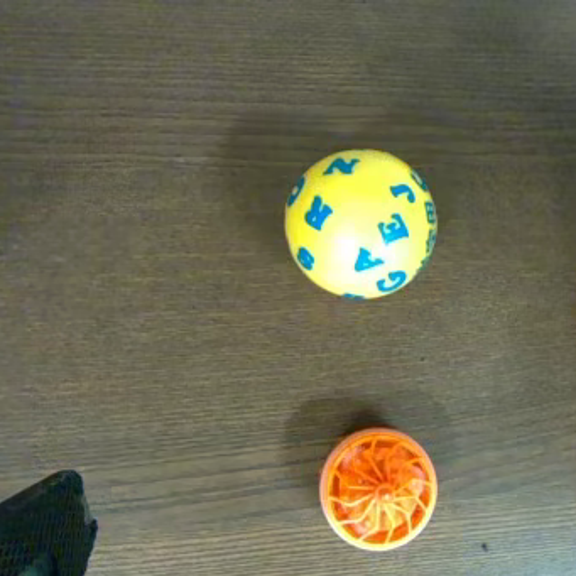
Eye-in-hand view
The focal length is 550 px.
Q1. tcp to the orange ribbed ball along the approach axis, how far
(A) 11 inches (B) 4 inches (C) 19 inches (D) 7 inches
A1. B

